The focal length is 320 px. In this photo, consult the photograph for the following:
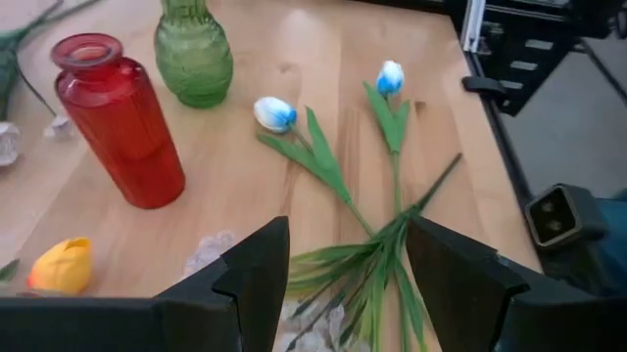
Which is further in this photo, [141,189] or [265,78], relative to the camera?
[265,78]

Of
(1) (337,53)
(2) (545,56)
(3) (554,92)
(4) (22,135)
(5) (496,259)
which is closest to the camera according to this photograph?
(5) (496,259)

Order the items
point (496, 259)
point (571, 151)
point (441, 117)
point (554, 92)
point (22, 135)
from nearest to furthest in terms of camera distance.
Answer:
point (496, 259), point (22, 135), point (441, 117), point (571, 151), point (554, 92)

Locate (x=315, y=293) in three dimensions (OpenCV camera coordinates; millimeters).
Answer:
(0, 87, 241)

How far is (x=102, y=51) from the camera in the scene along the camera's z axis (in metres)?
0.181

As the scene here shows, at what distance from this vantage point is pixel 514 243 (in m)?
0.290

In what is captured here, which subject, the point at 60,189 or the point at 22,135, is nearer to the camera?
the point at 60,189

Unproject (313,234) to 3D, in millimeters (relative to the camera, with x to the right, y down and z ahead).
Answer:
(-2, 47, 273)

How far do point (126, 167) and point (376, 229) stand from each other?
205mm

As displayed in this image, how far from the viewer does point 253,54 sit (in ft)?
1.380

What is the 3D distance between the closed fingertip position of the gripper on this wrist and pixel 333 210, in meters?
0.180

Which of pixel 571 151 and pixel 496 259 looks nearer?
pixel 496 259

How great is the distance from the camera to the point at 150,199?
0.260m

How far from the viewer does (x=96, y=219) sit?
0.849 feet

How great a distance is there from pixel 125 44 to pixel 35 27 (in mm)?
115

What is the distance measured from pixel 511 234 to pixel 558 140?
6.008 feet

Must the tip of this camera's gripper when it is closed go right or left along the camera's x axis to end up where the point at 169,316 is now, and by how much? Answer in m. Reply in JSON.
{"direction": "left", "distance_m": 0.028}

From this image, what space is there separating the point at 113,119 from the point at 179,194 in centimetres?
10.1

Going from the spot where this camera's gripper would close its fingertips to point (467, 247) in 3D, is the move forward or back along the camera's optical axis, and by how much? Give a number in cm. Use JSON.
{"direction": "back", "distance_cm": 3.0}

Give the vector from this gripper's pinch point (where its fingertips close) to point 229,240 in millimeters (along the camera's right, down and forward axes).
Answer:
(-76, 27, 133)

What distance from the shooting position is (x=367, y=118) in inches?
14.51

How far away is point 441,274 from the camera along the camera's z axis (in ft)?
0.265

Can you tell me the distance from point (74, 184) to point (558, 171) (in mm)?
1913

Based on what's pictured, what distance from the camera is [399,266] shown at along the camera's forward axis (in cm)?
25.3

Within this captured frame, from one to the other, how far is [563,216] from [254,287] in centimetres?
28.7

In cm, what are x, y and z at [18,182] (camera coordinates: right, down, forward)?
(-25.7, 0.3, 27.1)

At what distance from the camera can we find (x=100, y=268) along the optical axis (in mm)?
236
